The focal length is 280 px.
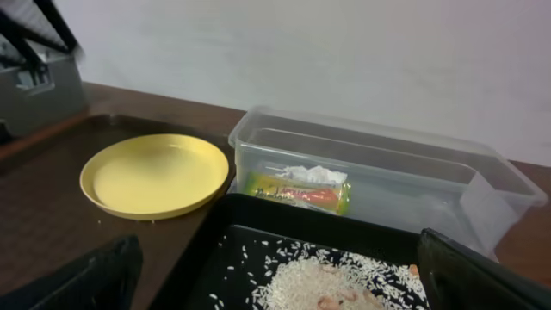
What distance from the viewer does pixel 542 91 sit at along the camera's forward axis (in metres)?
0.494

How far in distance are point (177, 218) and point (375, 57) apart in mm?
447

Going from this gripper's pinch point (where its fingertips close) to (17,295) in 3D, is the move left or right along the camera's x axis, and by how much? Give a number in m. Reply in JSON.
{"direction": "left", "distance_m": 0.054}

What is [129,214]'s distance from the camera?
12.27 inches

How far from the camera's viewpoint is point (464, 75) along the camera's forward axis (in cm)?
50.8

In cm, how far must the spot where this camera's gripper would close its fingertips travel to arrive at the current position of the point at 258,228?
23.5

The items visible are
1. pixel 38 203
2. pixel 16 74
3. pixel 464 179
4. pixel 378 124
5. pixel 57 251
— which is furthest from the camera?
pixel 378 124

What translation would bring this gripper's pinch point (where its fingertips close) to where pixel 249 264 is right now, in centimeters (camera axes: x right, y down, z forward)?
(-2.4, 7.8, 18.8)

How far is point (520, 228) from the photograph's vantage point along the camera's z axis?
14.91 inches

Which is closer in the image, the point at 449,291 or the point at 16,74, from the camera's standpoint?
the point at 449,291

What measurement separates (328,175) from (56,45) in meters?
0.288

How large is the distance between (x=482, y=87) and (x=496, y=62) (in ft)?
0.149

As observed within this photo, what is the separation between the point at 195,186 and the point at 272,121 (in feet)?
0.446

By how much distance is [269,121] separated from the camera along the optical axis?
38.8cm

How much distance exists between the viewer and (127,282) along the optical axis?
9.0cm

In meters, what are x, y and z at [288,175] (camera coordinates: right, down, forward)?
(0.019, 0.026, 0.338)

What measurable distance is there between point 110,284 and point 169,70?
24.56 inches

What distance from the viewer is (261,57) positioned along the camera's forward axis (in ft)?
1.881

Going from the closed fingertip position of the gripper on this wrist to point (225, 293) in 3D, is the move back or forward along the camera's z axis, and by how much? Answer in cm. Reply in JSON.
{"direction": "forward", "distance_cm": 16.0}

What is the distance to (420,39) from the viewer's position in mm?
497

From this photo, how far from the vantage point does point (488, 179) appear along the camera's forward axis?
13.23 inches

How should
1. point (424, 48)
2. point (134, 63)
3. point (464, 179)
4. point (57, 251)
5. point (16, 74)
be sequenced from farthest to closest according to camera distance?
point (134, 63), point (424, 48), point (16, 74), point (464, 179), point (57, 251)

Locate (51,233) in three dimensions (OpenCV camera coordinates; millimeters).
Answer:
(-233, 84, 291)

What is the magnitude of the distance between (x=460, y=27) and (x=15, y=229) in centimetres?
68.8

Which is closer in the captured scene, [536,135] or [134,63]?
[536,135]

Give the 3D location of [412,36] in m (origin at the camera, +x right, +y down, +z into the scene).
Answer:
(0.251, -0.210, 0.498)

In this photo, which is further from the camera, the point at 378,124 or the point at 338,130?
the point at 378,124
